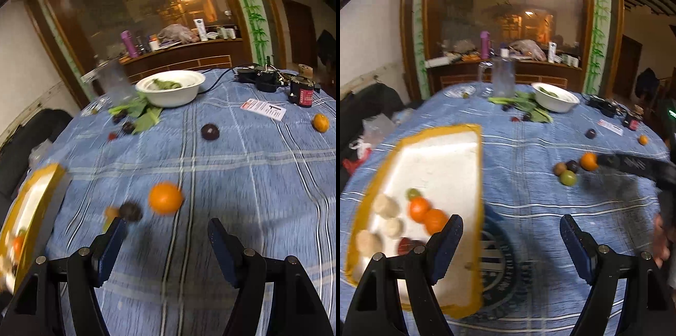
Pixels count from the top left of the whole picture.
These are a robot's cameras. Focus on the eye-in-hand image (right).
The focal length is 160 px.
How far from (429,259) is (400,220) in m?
0.164

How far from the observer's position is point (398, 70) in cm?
108.6

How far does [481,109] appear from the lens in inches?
17.46

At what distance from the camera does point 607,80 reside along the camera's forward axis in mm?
961

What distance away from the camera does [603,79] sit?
1011mm

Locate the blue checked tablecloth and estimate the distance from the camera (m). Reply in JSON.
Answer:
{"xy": [525, 160], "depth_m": 0.284}

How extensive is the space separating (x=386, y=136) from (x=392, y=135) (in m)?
0.024

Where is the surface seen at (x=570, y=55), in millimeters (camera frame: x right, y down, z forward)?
(474, -886, 937)

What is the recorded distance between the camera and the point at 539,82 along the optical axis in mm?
1023

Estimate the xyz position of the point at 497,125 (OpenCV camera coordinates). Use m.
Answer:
(-0.022, -0.093, 0.338)

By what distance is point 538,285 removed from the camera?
0.132 meters

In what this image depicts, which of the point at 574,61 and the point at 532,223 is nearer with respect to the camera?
the point at 532,223

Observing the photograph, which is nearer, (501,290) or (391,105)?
(501,290)

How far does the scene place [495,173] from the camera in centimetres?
25.9

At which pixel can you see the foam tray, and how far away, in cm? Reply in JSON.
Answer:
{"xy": [440, 155], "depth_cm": 29.1}

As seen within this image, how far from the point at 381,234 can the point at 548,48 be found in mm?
1324

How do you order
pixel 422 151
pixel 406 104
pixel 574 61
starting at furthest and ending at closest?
pixel 406 104, pixel 574 61, pixel 422 151

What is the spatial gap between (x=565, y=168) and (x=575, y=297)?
0.195 m

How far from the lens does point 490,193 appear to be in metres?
0.230
